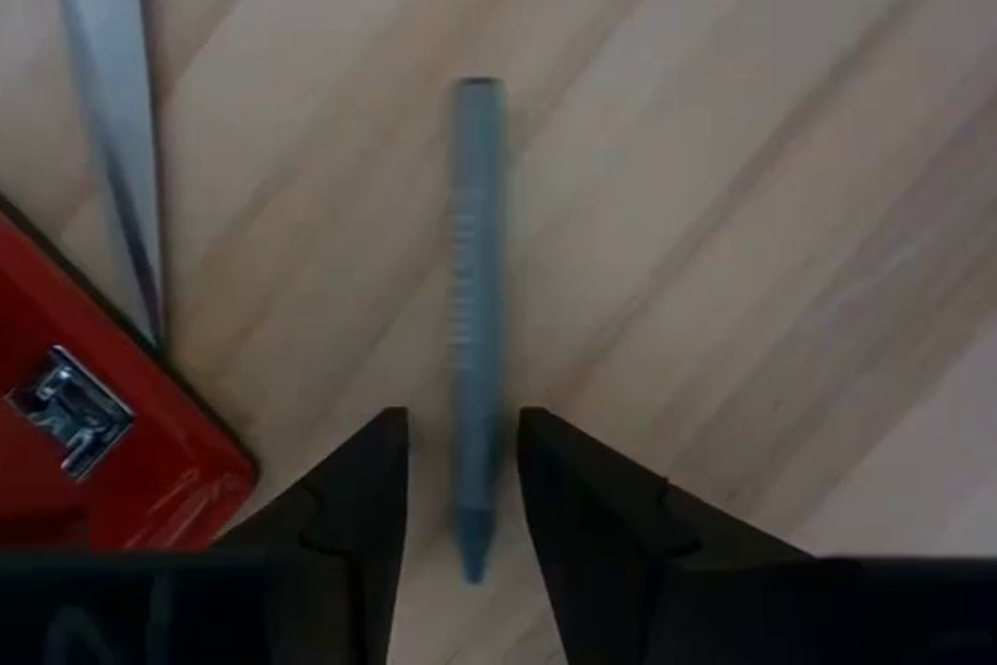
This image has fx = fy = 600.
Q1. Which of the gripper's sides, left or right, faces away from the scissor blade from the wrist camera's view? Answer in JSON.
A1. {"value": "right"}

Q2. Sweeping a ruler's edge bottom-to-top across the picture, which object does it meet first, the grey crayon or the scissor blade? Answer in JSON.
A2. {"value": "the grey crayon"}

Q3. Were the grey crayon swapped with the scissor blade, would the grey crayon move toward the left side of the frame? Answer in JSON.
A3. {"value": "yes"}

